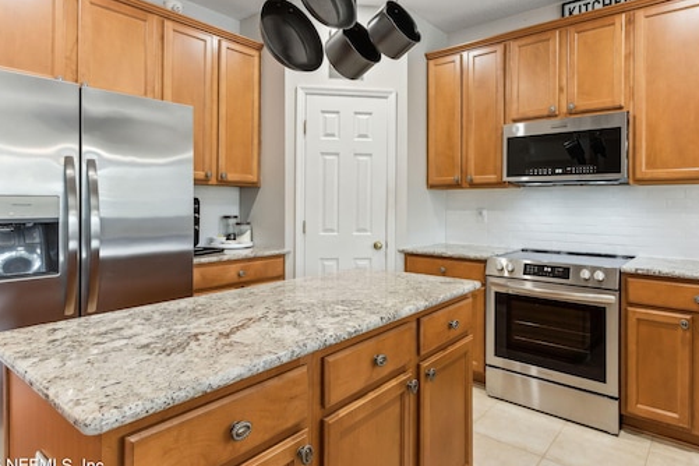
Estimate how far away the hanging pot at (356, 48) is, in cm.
154.8
